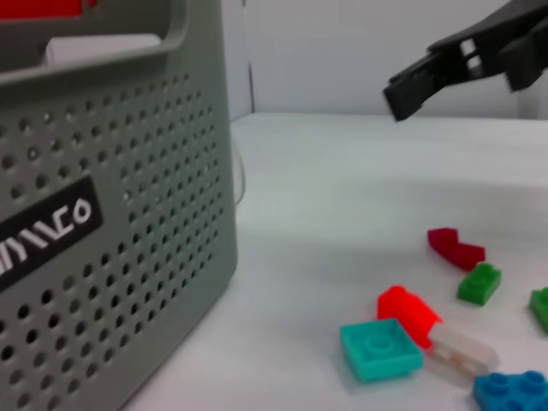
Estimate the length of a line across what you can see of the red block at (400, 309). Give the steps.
True span ~ 3.3 cm
Opposite edges: (379, 295), (431, 329)
Span in pixels = sqrt((431 - 379)**2 + (329 - 295)**2) = 62 px
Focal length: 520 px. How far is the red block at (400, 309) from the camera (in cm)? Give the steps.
Depth = focal length * true span / span in pixels = 520 * 3.3 / 62 = 27.7 cm
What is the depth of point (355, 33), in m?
0.766
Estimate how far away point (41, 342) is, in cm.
18.9
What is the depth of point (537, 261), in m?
0.351
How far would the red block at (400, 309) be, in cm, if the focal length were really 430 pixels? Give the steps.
Depth = focal length * true span / span in pixels = 430 * 3.3 / 62 = 22.9 cm
